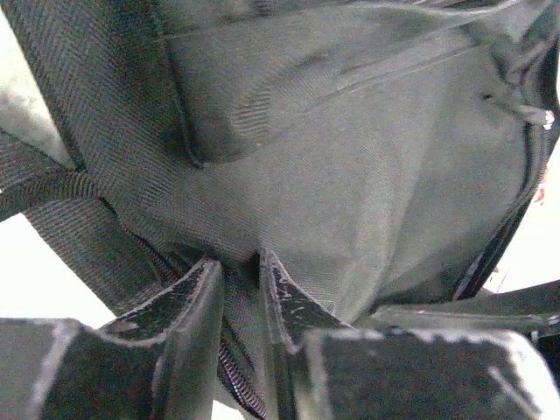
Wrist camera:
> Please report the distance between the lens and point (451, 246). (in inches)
I'd estimate 11.8 in.
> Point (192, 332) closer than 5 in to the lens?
Yes.
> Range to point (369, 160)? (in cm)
That's 20.7 cm.
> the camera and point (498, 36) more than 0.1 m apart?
Yes.
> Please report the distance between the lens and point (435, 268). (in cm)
It's roughly 29.5 cm from the lens.
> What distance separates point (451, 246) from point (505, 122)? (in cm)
approx 10.1 cm
